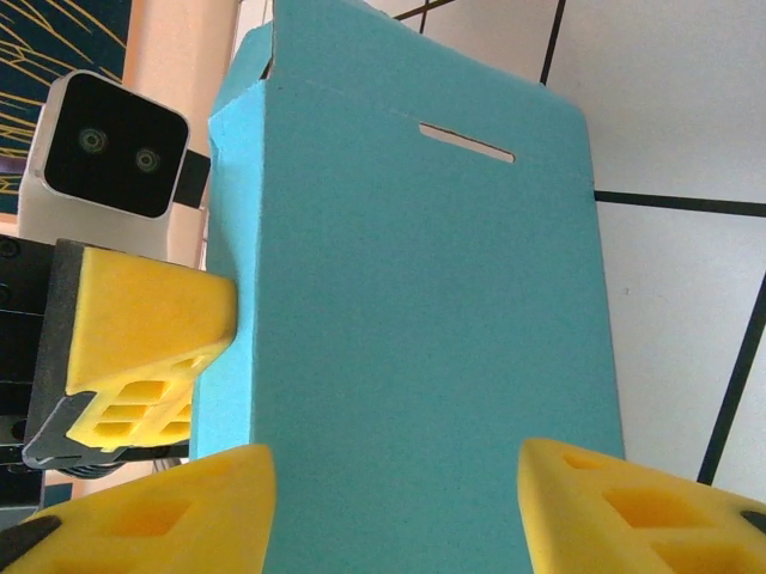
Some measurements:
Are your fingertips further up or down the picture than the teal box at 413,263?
down

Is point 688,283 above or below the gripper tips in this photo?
above

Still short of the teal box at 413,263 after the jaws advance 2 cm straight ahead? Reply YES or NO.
YES

